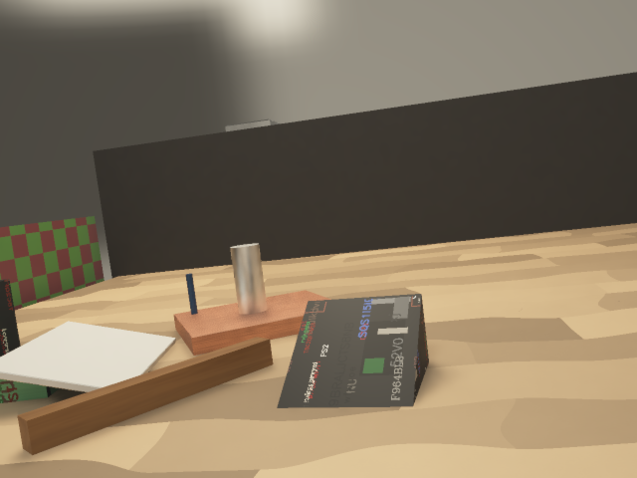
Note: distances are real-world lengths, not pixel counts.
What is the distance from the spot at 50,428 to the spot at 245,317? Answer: About 19.7 cm.
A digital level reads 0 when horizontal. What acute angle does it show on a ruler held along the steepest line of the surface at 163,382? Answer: About 90 degrees.
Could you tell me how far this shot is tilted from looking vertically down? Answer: About 85 degrees.
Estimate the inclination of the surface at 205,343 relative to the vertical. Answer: About 0 degrees.
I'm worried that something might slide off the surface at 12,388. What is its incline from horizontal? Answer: About 90 degrees.
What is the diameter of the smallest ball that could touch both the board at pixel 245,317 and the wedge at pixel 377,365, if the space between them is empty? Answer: About 8.4 cm.
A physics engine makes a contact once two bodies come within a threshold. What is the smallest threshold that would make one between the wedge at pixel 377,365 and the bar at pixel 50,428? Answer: About 2.9 cm.
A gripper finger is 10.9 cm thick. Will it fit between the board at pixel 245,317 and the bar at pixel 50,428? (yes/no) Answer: No.
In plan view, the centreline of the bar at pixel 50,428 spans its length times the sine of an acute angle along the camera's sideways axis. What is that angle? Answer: About 47 degrees.
